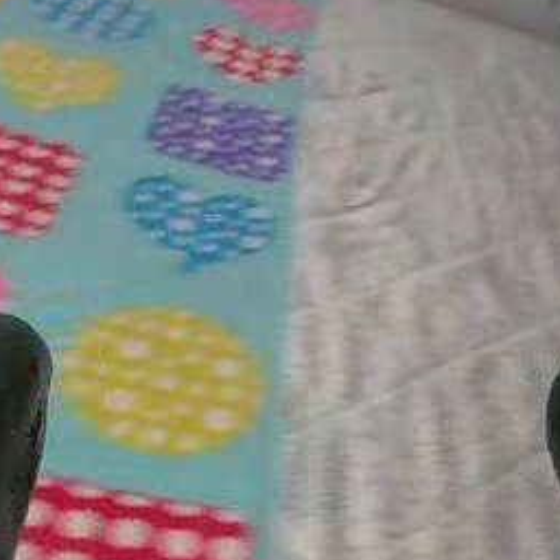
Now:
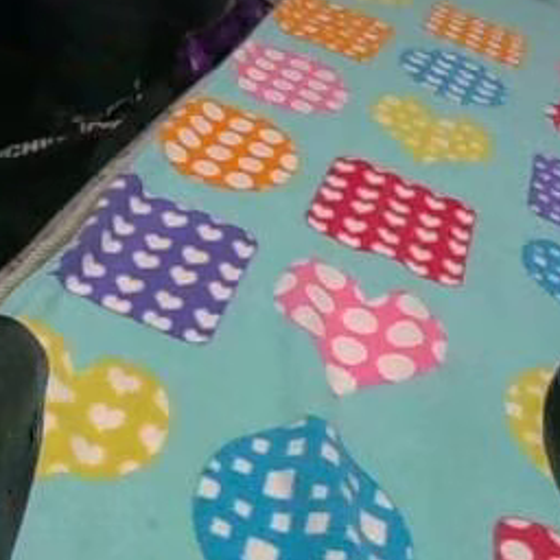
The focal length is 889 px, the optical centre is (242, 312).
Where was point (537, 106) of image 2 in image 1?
[183, 34]
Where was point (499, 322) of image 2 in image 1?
[80, 269]
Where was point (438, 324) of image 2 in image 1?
[3, 282]
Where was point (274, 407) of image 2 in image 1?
out of view
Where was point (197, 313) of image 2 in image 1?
out of view
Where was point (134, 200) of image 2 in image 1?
out of view
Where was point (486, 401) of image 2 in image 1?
hidden
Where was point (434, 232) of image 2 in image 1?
[27, 183]
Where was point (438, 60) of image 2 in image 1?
out of view
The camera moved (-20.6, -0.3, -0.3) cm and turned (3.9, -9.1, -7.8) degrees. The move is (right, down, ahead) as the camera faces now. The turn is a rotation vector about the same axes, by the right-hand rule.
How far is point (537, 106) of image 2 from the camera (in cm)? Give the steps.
Same point in image 1: (183, 34)
Lens distortion: small
Without the rotation = (183, 34) rotated by (-3.9, 9.1, 7.8) degrees = (358, 102)
Shift in x = 358 - 537 = -179 px
Pixels from centre = 358 - 242 = 116 px
Depth = (focal length × move right - pixels from centre × move ahead) / shift = (889 × (-20.6) - 116 × (-0.3)) / (-179) = (-18313.4 - (-34.8)) / (-179) = -18278.6 / (-179) = 102.1 cm
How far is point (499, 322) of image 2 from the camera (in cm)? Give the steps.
Same point in image 1: (80, 269)
Lens distortion: small
Without the rotation = (80, 269) rotated by (-3.9, 9.1, 7.8) degrees = (226, 318)
Shift in x = 226 - 499 = -273 px
Pixels from centre = 226 - 242 = -16 px
Depth = (focal length × move right - pixels from centre × move ahead) / shift = (889 × (-20.6) - (-16) × (-0.3)) / (-273) = (-18313.4 - 4.8) / (-273) = -18318.2 / (-273) = 67.1 cm
